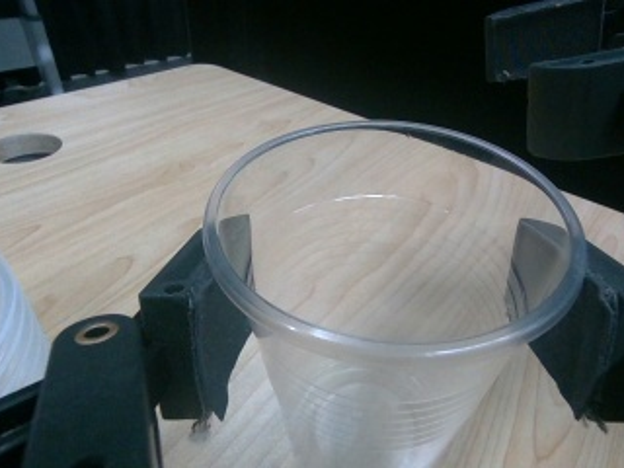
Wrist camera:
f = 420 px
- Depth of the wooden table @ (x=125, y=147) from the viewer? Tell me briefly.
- Roughly 34.9 cm.
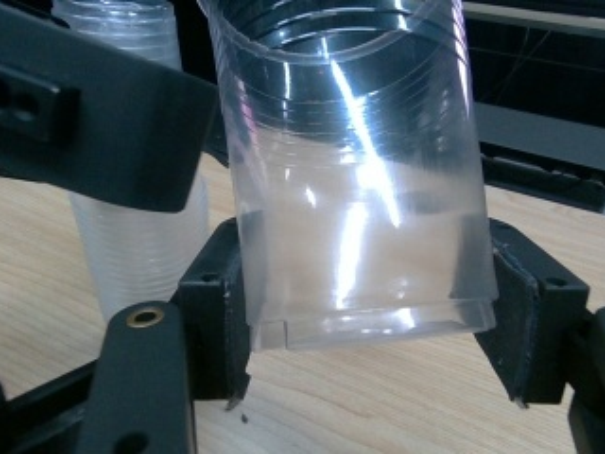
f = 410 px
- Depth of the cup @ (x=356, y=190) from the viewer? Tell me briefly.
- Roughly 7.1 cm.
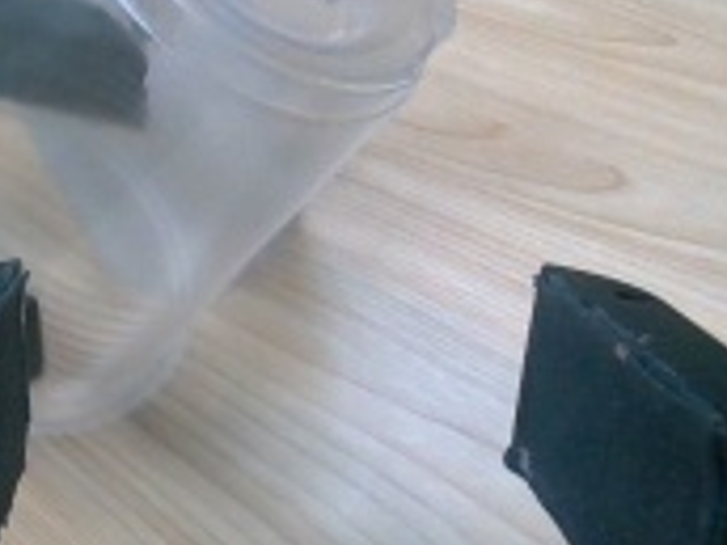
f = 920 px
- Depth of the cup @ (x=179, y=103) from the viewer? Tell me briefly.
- Roughly 11.1 cm.
